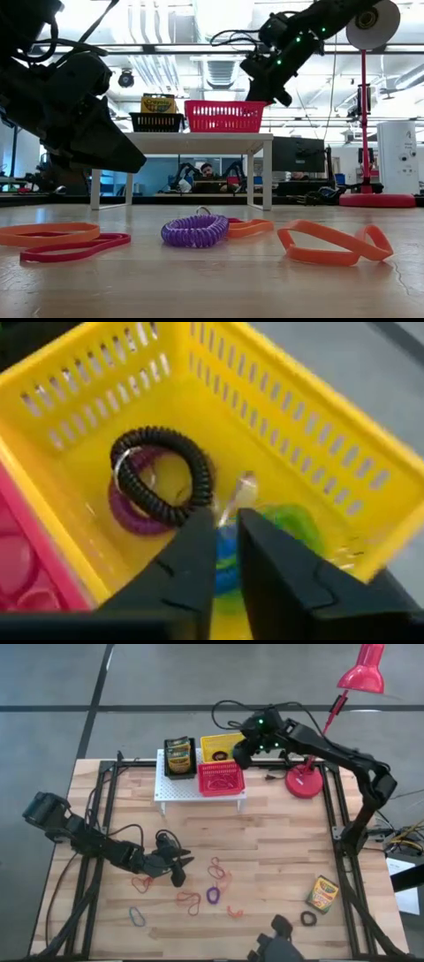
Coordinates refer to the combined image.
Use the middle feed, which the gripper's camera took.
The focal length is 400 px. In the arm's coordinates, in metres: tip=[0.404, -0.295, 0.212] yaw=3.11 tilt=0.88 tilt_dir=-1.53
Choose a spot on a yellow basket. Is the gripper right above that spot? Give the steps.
Yellow basket: at (320, 429)
Spot straight below the gripper: (233, 594)
Offset right in the picture ≈ 0.038 m
Offset up in the picture ≈ 0.058 m
Picture right, in the arm's axes = (cos(yaw), sin(yaw)) = (cos(3.11), sin(3.11)) = (-1.000, 0.032)
Picture up, in the arm's axes = (-sin(yaw), cos(yaw)) = (-0.032, -1.000)
Move = offset right × picture right + offset up × picture up = 0.038 × (-1.000, 0.032) + 0.058 × (-0.032, -1.000) = (-0.040, -0.057) m
Goal = tip + move = (0.404, -0.295) + (-0.040, -0.057) = (0.364, -0.352) m
Distance to move = √((-0.040)² + (-0.057)²) = 0.070 m
Lined up (within 0.02 m)? 0.070 ≥ 0.02, so no
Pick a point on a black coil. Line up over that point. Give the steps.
Black coil: at (162, 466)
Spot straight below the gripper: (233, 594)
Offset right in the picture ≈ -0.034 m
Offset up in the picture ≈ 0.065 m
Picture right, in the arm's axes = (cos(yaw), sin(yaw)) = (cos(3.11), sin(3.11)) = (-1.000, 0.032)
Picture up, in the arm's axes = (-sin(yaw), cos(yaw)) = (-0.032, -1.000)
Move = offset right × picture right + offset up × picture up = -0.034 × (-1.000, 0.032) + 0.065 × (-0.032, -1.000) = (0.032, -0.066) m
Goal = tip + move = (0.404, -0.295) + (0.032, -0.066) = (0.436, -0.361) m
Distance to move = √(0.032² + (-0.066)²) = 0.073 m
Already lined up (within 0.02 m)? 0.073 ≥ 0.02, so no
